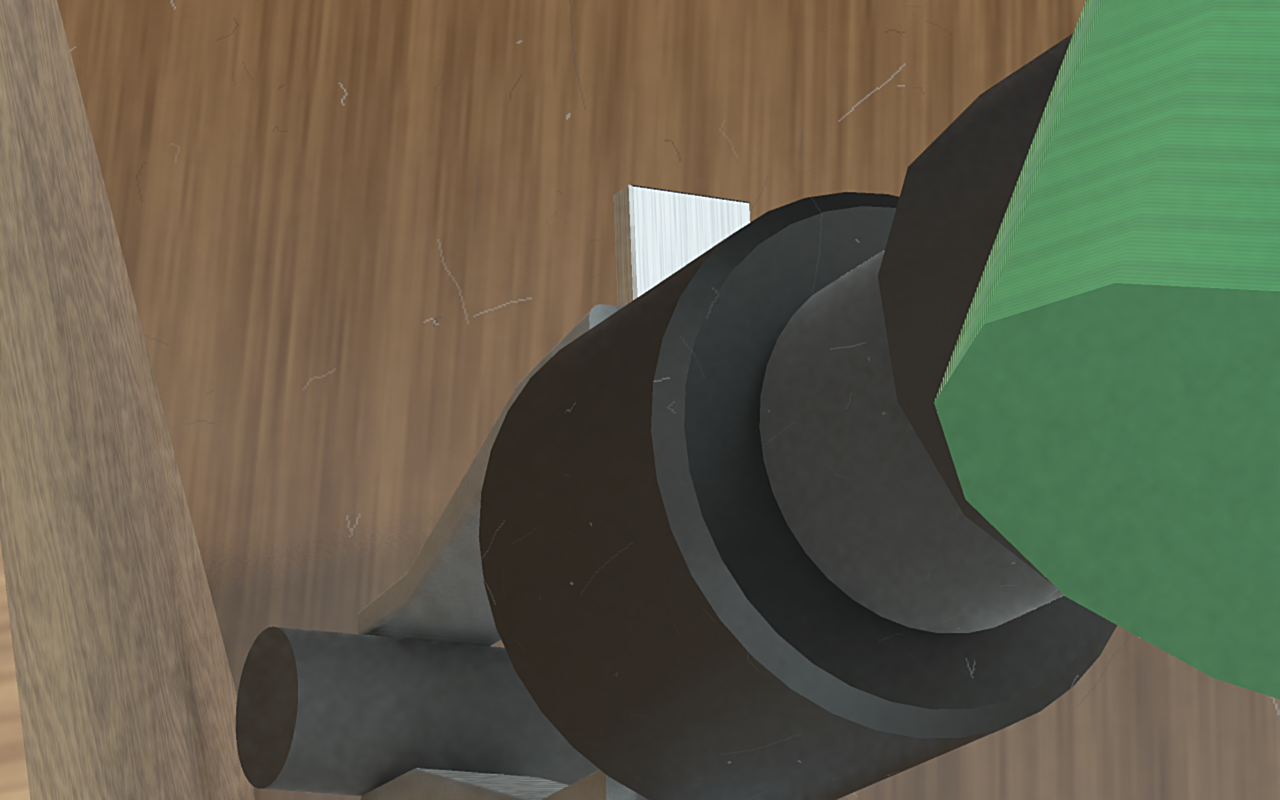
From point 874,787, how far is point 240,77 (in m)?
0.220

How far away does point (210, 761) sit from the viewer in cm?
74.3

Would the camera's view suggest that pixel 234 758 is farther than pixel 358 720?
Yes

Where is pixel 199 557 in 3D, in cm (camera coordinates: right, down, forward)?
(-8.3, 3.0, 82.4)

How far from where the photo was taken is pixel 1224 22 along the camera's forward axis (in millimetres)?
452

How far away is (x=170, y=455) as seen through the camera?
30.65 inches

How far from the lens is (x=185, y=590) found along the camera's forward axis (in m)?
0.753

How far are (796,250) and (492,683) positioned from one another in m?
0.150

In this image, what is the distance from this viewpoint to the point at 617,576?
58.6 centimetres

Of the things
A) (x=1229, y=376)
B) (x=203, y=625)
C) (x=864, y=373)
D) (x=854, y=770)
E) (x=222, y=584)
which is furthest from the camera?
(x=222, y=584)

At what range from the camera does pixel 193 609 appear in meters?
0.770

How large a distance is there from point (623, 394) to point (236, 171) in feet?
1.274

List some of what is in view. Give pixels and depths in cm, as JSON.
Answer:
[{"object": "cylinder", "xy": [387, 713], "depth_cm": 70.6}]

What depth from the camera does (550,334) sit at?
0.939m

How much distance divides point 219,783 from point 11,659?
0.345 m

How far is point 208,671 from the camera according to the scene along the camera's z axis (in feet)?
2.580

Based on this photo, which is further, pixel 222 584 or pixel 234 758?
pixel 222 584

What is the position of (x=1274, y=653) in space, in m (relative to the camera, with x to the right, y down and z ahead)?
(0.072, 0.029, 0.496)
